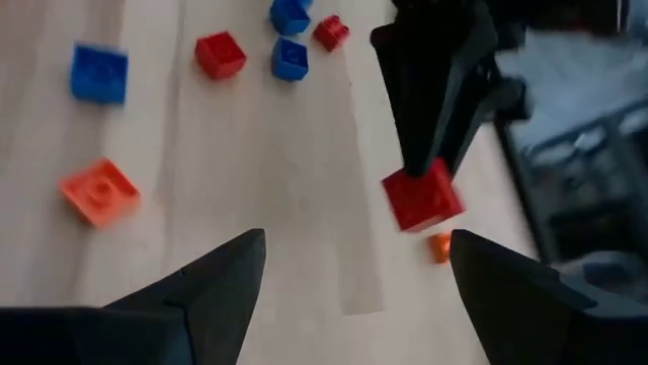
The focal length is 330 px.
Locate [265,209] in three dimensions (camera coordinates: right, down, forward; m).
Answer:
(-0.051, 0.021, 0.280)

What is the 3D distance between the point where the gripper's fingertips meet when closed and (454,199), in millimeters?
77

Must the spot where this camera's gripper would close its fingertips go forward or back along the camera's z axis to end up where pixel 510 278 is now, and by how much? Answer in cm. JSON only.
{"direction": "back", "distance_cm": 3.4}

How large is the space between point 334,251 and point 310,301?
0.051 m

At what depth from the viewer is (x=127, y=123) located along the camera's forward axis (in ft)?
0.801

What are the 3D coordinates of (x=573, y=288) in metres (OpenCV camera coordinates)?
(0.050, 0.021, 0.066)

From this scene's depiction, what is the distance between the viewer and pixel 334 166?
1.108ft

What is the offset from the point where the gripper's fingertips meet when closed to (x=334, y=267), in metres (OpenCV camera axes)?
(-0.003, 0.056, 0.186)

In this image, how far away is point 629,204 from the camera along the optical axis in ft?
6.957

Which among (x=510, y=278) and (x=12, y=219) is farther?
(x=12, y=219)

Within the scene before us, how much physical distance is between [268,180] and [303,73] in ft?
0.405

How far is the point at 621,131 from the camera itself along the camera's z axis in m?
2.464

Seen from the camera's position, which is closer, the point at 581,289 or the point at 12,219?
the point at 581,289

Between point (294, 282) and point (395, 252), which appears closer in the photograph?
point (294, 282)

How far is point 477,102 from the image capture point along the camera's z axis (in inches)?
7.37

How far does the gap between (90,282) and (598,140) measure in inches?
129.36

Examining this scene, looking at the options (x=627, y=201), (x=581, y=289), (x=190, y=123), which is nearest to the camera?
(x=581, y=289)

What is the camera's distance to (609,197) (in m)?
2.257

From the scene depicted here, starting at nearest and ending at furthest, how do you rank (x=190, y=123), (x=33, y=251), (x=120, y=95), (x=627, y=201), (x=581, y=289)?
(x=581, y=289), (x=33, y=251), (x=120, y=95), (x=190, y=123), (x=627, y=201)

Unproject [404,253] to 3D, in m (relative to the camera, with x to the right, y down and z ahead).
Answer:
(0.083, 0.073, 0.346)

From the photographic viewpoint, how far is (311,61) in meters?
0.376

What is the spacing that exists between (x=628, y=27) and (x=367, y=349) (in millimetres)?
276

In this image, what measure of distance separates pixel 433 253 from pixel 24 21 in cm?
40.9

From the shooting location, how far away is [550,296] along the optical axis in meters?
0.064

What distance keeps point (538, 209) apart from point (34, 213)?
23.08 inches

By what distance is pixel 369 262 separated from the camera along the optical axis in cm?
31.7

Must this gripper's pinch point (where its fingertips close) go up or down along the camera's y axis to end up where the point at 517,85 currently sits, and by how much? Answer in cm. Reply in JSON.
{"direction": "up", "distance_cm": 8.0}
